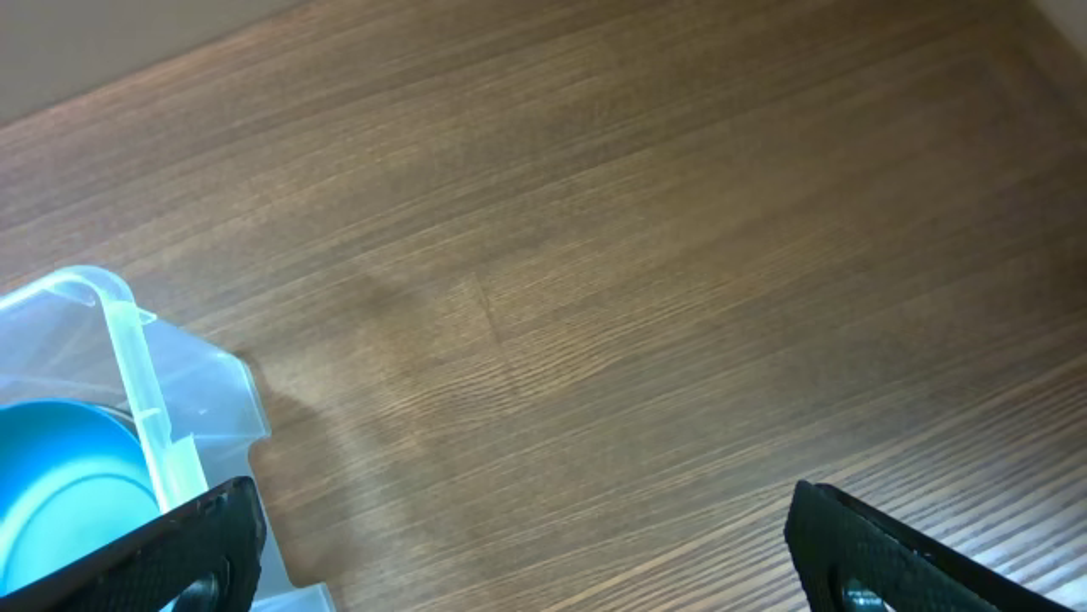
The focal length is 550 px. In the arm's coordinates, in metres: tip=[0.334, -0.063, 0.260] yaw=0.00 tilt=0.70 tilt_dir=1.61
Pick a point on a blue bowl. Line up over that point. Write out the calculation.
Blue bowl: at (77, 493)
Going straight down, the gripper lands at: (551, 471)
Gap right in the image ≈ -0.294 m
Gap up in the image ≈ -0.018 m
Image right, in the arm's axes = (cos(yaw), sin(yaw)) = (cos(0.00), sin(0.00)) = (1.000, 0.000)
Image up, in the arm's axes = (-sin(yaw), cos(yaw)) = (0.000, 1.000)
Move = gap right × image right + gap up × image up = -0.294 × (1.000, 0.000) + (-0.018) × (0.000, 1.000) = (-0.294, -0.018) m
Goal = tip + move = (0.334, -0.063) + (-0.294, -0.018) = (0.040, -0.081) m
Distance to move = √((-0.294)² + (-0.018)²) = 0.295 m
Lined up to begin with (within 0.02 m)? 0.295 ≥ 0.02, so no
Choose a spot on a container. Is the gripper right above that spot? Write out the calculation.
Container: at (92, 351)
Going straight down, the gripper lands at: (551, 471)
Gap right in the image ≈ -0.262 m
Gap up in the image ≈ 0.063 m
Image right, in the arm's axes = (cos(yaw), sin(yaw)) = (cos(0.00), sin(0.00)) = (1.000, 0.000)
Image up, in the arm's axes = (-sin(yaw), cos(yaw)) = (0.000, 1.000)
Move = gap right × image right + gap up × image up = -0.262 × (1.000, 0.000) + 0.063 × (0.000, 1.000) = (-0.262, 0.063) m
Goal = tip + move = (0.334, -0.063) + (-0.262, 0.063) = (0.072, 0.000) m
Distance to move = √((-0.262)² + 0.063²) = 0.269 m
Lined up (within 0.02 m)? 0.269 ≥ 0.02, so no
